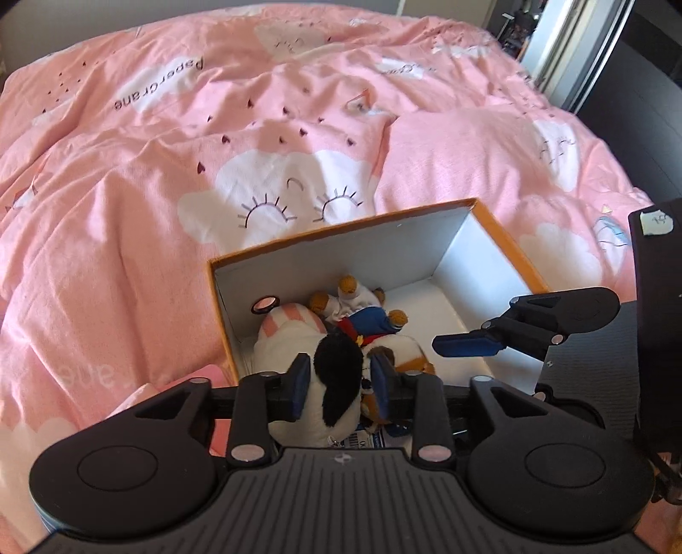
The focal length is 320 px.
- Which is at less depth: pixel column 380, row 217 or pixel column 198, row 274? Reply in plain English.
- Pixel column 380, row 217 sits closer.
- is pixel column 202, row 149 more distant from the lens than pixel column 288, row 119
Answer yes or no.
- no
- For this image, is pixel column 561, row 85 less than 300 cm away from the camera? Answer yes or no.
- yes
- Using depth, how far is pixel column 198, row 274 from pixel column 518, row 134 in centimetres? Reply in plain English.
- My estimate is 50.5 cm.
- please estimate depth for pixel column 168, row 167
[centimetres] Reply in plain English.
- 28.1 cm or so.
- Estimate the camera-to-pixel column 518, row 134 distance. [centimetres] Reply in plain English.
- Roughly 42.2 cm from the viewpoint.
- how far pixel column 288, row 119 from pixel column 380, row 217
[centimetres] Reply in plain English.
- Roughly 30.5 cm in a straight line.
